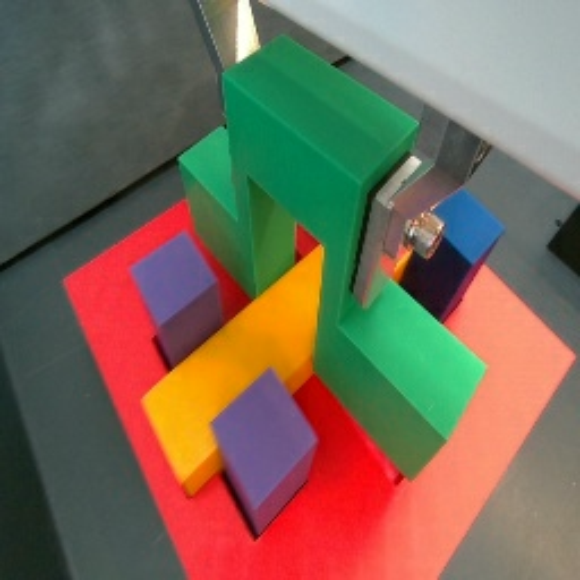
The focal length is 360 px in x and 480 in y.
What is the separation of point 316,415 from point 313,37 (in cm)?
34.2

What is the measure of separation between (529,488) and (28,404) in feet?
1.128

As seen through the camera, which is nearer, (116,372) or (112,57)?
(116,372)

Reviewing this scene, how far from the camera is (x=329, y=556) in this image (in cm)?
16.6

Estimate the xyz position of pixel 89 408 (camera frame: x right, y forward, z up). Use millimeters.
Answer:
(-135, 245, -61)

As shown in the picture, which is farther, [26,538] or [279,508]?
[26,538]

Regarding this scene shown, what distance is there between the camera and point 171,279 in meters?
0.162

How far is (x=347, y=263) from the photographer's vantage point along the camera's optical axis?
0.406ft

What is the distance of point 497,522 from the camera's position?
0.225 meters

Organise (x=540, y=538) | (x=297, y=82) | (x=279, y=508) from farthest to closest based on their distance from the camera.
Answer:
(x=540, y=538) → (x=279, y=508) → (x=297, y=82)

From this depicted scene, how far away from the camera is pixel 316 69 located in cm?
12.9

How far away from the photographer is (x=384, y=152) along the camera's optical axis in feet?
0.354

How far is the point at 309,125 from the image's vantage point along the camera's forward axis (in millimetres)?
114

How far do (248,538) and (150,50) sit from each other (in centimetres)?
31.5

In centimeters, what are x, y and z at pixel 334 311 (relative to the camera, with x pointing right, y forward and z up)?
(2.1, 14.5, -0.6)

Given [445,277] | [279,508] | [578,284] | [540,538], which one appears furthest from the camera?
[578,284]

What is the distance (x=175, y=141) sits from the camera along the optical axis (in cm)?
34.3

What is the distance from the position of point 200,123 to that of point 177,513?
277 millimetres

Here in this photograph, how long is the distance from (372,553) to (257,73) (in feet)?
0.546

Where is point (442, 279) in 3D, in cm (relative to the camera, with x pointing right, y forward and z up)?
(8.7, 19.2, 0.5)

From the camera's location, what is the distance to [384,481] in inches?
7.15

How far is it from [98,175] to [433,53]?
31.8 centimetres

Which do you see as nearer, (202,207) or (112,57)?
(202,207)
